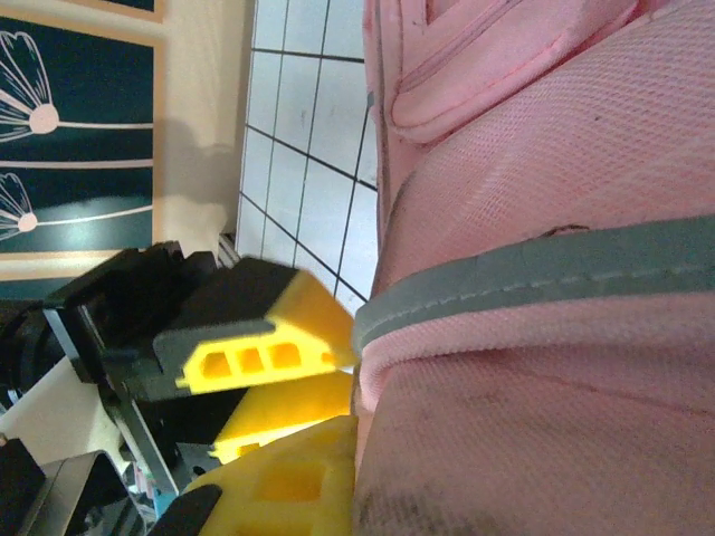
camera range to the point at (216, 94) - 27 inches
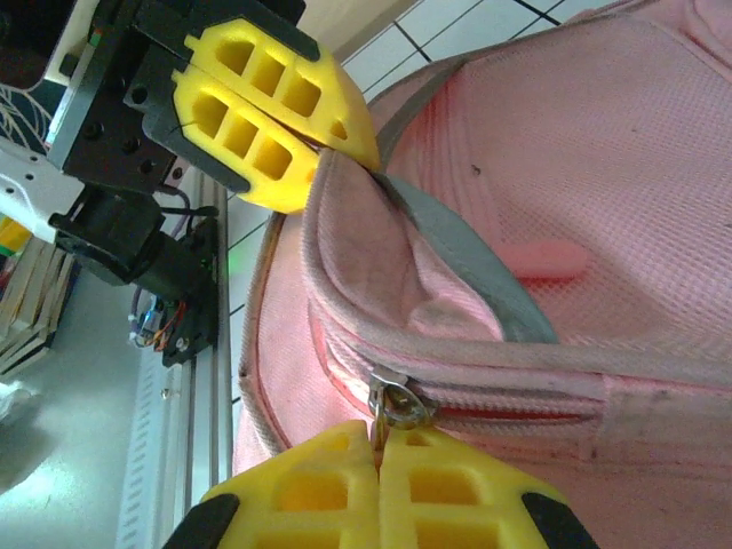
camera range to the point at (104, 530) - 15 inches
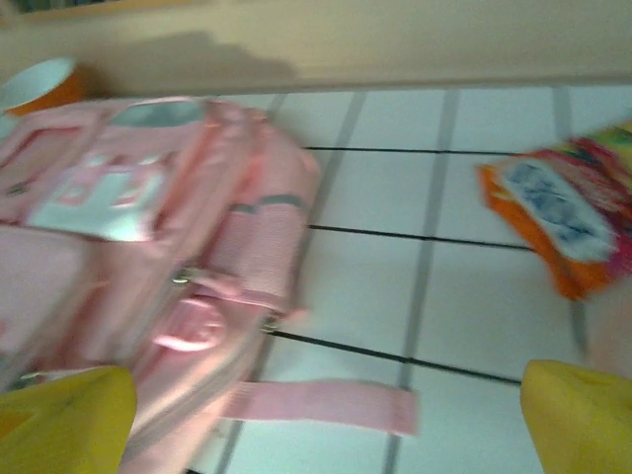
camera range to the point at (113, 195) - 12 inches
